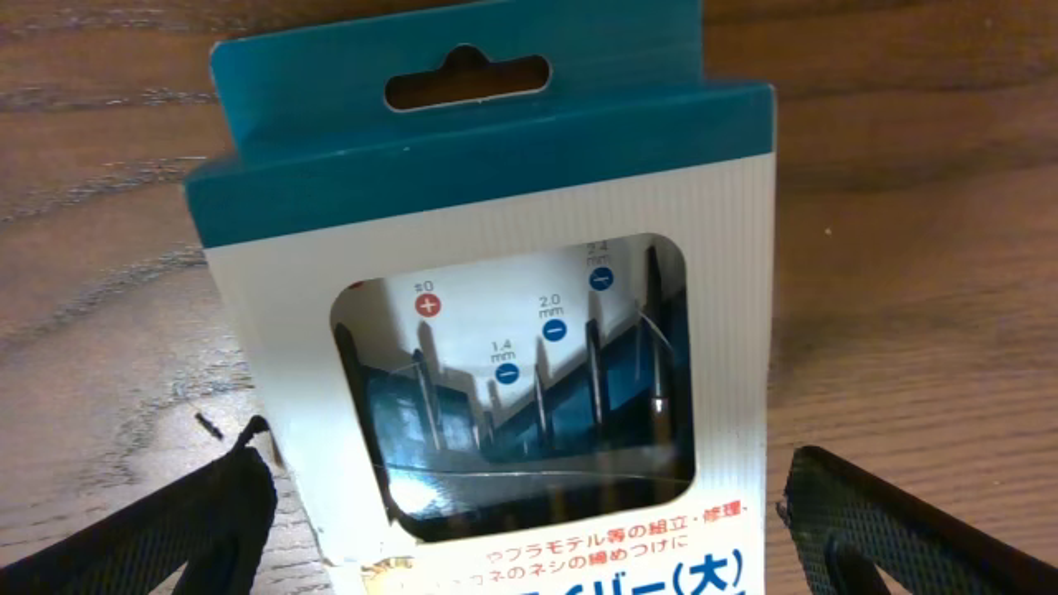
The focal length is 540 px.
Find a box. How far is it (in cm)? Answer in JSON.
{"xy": [490, 255], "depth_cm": 7.0}
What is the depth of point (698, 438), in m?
0.084
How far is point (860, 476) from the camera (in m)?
0.080
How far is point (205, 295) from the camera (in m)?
0.088
